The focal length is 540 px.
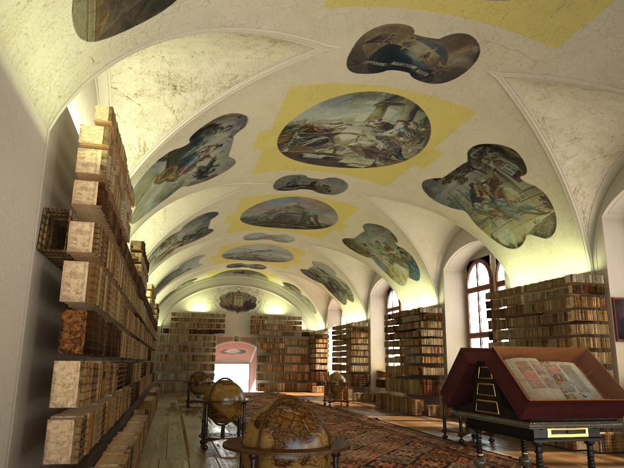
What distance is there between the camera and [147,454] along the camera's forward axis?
10.5 m

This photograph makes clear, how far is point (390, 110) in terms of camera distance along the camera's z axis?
1246cm

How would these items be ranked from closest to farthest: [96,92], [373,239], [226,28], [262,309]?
[226,28] → [96,92] → [373,239] → [262,309]

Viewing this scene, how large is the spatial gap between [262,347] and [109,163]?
29.3 m

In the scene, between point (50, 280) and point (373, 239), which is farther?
point (373, 239)

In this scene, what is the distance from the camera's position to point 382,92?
11661 mm

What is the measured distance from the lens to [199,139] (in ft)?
37.9

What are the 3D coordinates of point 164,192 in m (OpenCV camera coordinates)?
(-3.64, -1.29, 13.31)

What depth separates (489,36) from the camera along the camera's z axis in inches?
376

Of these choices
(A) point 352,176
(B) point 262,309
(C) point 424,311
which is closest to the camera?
(A) point 352,176

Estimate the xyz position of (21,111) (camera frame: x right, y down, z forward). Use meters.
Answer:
(-2.61, -1.20, 4.85)

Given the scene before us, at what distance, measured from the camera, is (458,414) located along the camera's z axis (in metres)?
6.74

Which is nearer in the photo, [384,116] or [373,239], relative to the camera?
[384,116]

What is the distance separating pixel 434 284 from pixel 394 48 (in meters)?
12.0

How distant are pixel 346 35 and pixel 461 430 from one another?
29.5 ft

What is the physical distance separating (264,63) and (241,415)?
12547 millimetres

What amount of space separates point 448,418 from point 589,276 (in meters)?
8.09

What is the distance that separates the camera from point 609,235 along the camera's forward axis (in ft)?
41.9

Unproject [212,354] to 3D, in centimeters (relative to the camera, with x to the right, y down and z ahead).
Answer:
(-642, 710, 3480)

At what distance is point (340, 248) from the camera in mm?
24324

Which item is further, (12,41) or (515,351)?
(515,351)

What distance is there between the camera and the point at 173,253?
2208 centimetres

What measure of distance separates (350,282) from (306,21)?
64.5ft
